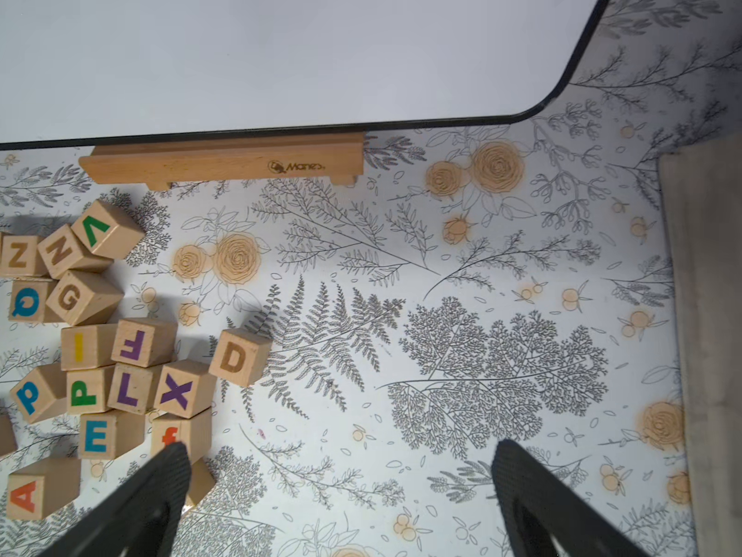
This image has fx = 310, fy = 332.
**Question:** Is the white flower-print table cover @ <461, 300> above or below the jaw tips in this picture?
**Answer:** Above

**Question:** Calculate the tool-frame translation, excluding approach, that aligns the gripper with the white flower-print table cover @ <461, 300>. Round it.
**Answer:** 9 cm to the right, 3 cm down

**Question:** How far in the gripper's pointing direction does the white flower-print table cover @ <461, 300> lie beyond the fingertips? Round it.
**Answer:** 14 cm

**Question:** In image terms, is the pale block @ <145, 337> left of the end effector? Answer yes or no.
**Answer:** Yes

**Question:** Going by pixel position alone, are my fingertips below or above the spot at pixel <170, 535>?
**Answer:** Above

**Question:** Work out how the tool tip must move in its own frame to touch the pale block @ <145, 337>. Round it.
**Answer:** 14 cm to the left, 5 cm down, 12 cm forward

